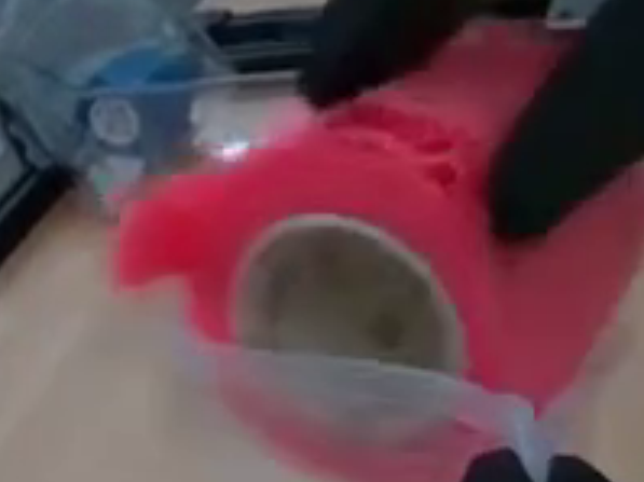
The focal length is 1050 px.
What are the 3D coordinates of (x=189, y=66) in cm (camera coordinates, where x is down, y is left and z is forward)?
(-10.1, 7.6, 63.9)

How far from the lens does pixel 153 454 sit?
440 millimetres

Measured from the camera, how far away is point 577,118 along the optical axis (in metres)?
0.11

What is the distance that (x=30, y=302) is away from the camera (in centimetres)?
56.4

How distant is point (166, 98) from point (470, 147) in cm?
51.7

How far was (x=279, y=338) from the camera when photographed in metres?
0.13

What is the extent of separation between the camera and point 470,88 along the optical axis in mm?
117

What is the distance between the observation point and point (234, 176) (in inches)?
4.76

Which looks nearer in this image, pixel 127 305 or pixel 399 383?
pixel 399 383

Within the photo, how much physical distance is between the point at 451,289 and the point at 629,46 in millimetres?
31

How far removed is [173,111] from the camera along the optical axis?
0.62 metres

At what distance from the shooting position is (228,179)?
12.2cm

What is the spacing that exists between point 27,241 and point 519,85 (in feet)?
1.75

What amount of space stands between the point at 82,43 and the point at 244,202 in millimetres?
519

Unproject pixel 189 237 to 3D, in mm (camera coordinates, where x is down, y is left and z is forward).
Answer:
(0, 15, 126)

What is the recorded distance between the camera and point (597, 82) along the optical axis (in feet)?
0.35

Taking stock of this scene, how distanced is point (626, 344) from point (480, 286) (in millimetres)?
327

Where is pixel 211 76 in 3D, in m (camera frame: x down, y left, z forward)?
(-0.098, 0.064, 0.655)

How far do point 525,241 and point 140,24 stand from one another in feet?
1.80
